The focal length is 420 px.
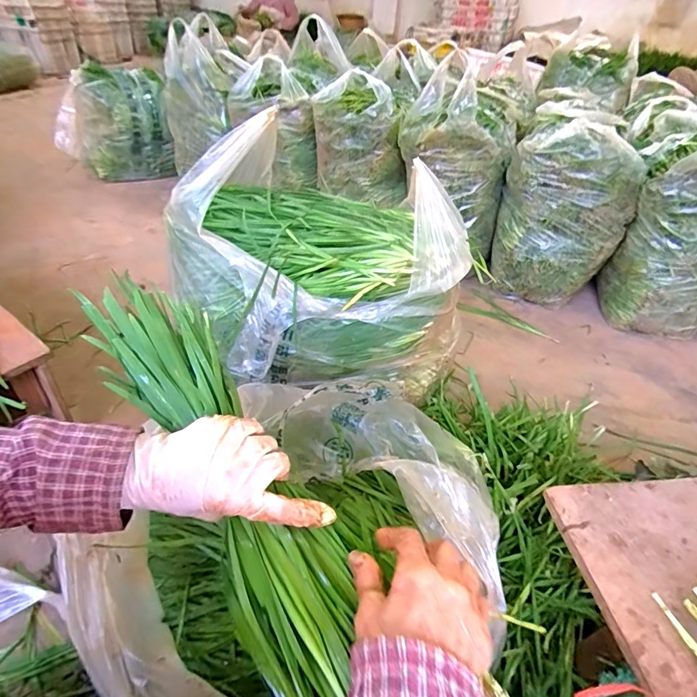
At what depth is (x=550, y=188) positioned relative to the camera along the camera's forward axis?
1188 millimetres

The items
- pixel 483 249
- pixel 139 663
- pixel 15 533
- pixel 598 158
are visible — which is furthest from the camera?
pixel 483 249

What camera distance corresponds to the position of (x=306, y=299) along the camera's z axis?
593 mm

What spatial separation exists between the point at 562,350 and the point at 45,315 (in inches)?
60.97

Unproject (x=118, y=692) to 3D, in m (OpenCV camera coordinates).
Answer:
(-0.230, 0.344, 0.426)

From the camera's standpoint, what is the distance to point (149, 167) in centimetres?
195.8

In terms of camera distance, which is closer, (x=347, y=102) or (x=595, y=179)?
(x=595, y=179)

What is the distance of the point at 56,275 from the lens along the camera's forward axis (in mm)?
1376

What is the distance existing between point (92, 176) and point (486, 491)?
218.3 cm

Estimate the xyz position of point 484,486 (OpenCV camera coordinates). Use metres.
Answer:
(0.194, 0.197, 0.608)

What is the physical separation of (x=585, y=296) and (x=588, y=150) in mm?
467

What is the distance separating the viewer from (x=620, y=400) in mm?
1076

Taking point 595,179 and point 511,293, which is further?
point 511,293

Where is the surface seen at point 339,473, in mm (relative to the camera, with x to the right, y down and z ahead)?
(-12, 171, 581)

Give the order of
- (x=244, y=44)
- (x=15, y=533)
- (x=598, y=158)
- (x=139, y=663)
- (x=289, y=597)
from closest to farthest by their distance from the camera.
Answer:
1. (x=289, y=597)
2. (x=139, y=663)
3. (x=15, y=533)
4. (x=598, y=158)
5. (x=244, y=44)

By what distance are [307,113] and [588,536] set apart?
145.8 cm

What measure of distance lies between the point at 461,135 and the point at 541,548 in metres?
1.081

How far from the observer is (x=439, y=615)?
253mm

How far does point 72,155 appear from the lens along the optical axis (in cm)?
204.9

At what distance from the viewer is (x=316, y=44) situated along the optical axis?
1618mm

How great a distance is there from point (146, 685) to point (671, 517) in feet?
1.820

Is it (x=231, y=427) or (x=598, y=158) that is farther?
(x=598, y=158)

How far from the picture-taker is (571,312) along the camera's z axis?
4.490 feet
